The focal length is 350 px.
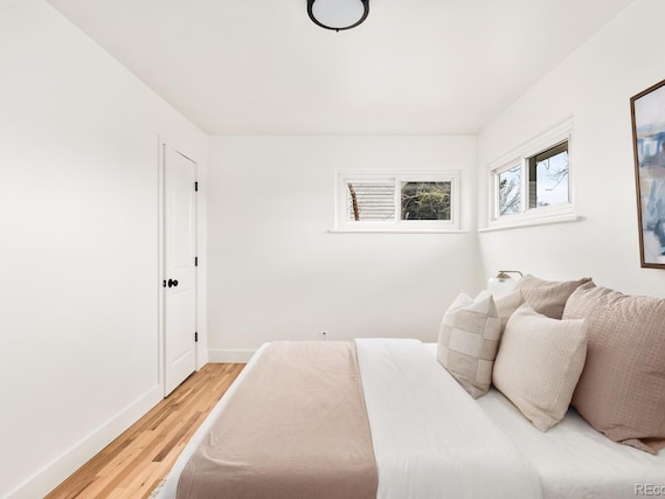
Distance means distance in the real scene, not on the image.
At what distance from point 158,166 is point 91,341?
1420 mm

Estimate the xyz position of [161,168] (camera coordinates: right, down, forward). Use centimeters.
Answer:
(-140, -66, 286)

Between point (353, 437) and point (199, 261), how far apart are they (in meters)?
2.83

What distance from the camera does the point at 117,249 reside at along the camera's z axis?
230 cm

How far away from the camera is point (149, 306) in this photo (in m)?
2.66

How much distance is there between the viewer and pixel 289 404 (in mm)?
1434

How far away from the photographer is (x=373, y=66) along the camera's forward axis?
2.29 m

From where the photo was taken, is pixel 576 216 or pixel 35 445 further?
pixel 576 216

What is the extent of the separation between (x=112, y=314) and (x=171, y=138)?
1.57m

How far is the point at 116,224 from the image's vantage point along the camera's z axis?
2286 mm

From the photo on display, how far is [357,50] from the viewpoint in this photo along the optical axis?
2.12m

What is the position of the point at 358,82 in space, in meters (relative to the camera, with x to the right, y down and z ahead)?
(0.19, -1.21, 2.51)

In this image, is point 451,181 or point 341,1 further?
point 451,181

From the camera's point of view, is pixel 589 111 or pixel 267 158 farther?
pixel 267 158

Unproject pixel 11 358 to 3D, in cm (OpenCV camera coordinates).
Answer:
(-145, 49, 158)

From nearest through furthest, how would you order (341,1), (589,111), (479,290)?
1. (341,1)
2. (589,111)
3. (479,290)

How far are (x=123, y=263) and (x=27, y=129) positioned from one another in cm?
97

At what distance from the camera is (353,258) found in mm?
3695

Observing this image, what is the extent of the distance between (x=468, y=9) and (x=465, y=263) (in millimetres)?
2448

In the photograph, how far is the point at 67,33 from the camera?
188 cm

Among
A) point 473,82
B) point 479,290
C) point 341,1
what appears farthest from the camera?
point 479,290

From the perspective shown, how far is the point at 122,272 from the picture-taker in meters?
2.34

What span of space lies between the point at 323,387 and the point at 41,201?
1655 mm
